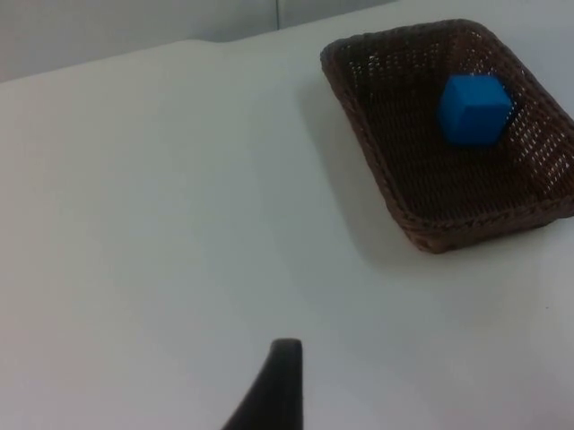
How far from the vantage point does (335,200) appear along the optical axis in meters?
0.544

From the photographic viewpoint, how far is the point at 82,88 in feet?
2.205

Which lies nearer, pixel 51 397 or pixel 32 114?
pixel 51 397

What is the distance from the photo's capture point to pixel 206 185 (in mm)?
560

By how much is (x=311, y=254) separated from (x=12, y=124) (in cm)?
38.5

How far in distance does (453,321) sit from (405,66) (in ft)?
1.040

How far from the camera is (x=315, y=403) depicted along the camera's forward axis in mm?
408

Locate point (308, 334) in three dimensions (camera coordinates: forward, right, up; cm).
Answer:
(44.5, 1.5, -8.9)

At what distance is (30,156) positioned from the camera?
1.941 feet

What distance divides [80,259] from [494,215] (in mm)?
358

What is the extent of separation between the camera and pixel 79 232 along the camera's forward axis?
1.706 ft

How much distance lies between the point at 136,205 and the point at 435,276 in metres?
0.291

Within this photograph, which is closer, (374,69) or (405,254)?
(405,254)

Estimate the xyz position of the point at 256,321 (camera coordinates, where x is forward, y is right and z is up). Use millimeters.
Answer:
(454, -28, -80)

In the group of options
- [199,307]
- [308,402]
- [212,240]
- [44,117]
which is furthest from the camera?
[44,117]

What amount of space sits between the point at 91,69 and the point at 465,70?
1.492 ft

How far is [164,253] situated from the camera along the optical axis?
1.649ft

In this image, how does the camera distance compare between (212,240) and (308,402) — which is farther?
(212,240)

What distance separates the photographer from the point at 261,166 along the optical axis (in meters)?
0.578

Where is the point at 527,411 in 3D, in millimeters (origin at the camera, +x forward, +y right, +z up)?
(402, 172, -136)

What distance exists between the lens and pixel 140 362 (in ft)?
1.416

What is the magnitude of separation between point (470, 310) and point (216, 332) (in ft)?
0.690

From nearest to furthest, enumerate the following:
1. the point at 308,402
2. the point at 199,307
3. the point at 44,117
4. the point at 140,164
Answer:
the point at 308,402, the point at 199,307, the point at 140,164, the point at 44,117
